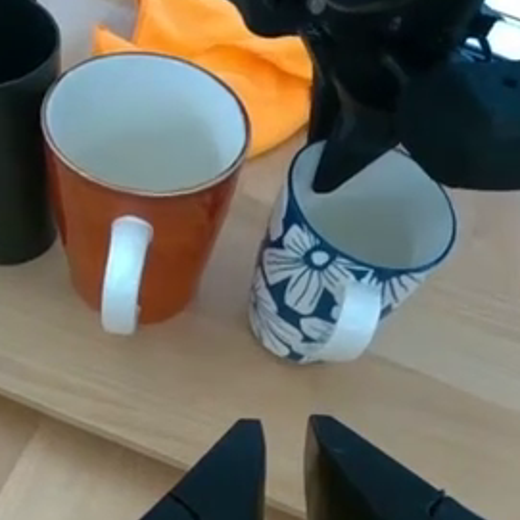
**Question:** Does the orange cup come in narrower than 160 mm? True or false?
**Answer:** True.

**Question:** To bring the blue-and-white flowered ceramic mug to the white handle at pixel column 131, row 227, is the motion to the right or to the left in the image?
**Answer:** Left.

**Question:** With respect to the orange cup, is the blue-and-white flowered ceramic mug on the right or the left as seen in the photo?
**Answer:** Right.

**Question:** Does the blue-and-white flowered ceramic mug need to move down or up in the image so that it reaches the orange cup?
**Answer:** Up.

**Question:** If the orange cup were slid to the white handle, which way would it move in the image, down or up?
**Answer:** Down.

